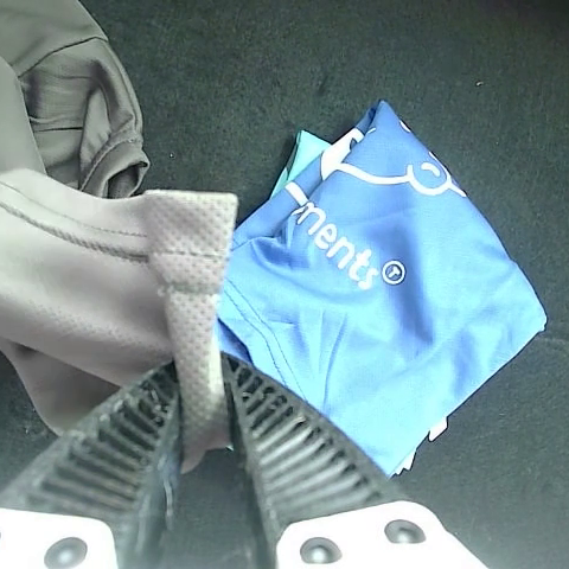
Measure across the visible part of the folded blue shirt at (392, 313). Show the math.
Physical size ≈ 16.1 cm
Opposite edges: (273, 195), (472, 392)
Size in the image = √((472 - 273)² + (392 - 195)²) = 280 px
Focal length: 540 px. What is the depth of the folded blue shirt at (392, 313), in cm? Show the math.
Distance = focal length · physical size / size in the image = 540 · 16.1 / 280 = 31.1 cm
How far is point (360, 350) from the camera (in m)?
0.29
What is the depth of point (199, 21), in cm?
30.1
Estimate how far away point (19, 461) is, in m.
0.28
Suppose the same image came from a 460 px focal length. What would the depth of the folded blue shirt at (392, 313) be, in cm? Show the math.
Distance = focal length · physical size / size in the image = 460 · 16.1 / 280 = 26.5 cm
